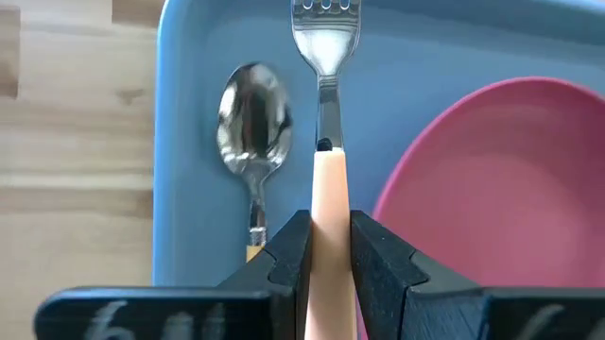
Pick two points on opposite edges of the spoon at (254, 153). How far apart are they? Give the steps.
True span ≈ 10.1 cm
Endpoints: (254, 62), (254, 244)
Span in the image = 244 − 62 = 182 px
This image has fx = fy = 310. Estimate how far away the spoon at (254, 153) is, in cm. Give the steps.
Depth = focal length × true span ÷ span in the image = 310 × 10.1 ÷ 182 = 17.2 cm
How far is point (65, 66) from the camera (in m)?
0.157
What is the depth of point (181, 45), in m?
0.162
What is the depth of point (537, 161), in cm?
23.8
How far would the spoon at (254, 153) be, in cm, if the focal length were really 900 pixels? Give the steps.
Depth = focal length × true span ÷ span in the image = 900 × 10.1 ÷ 182 = 49.9 cm
